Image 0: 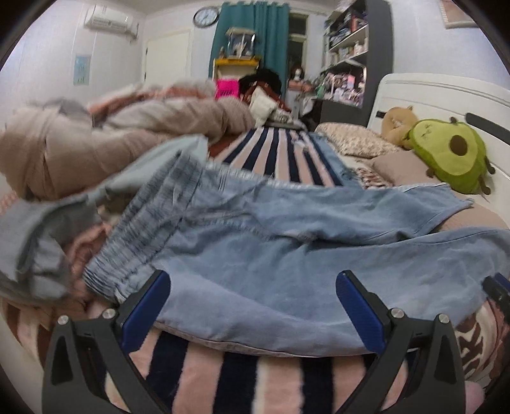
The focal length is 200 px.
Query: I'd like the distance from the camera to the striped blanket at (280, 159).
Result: 26.9 inches
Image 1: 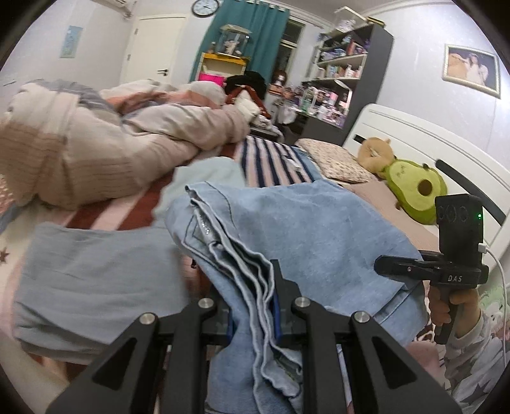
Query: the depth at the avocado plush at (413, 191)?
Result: 27.0 inches
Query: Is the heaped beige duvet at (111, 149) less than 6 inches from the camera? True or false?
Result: False
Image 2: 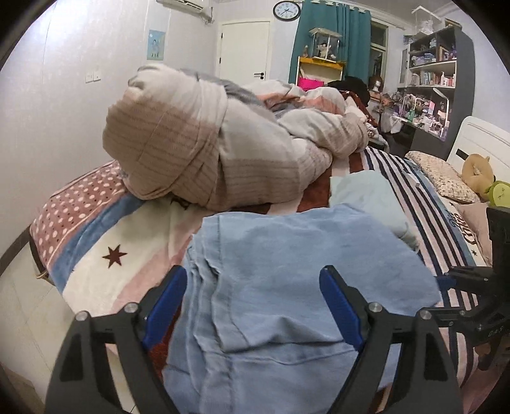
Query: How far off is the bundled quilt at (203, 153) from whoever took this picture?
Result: 12.7 inches
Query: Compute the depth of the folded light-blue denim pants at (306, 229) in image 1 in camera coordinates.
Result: 6.1 inches
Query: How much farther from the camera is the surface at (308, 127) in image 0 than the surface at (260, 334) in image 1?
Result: 80.1 inches
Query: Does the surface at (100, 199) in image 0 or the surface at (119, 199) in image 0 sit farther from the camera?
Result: The surface at (119, 199) in image 0
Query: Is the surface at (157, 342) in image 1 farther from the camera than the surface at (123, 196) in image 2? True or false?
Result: False
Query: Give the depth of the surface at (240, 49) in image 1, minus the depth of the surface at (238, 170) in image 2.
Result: 67.1 inches
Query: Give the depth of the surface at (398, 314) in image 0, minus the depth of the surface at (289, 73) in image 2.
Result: -94.9 inches
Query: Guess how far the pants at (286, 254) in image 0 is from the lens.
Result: 10.2 inches
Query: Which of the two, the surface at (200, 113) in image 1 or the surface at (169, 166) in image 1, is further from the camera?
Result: The surface at (200, 113) in image 1
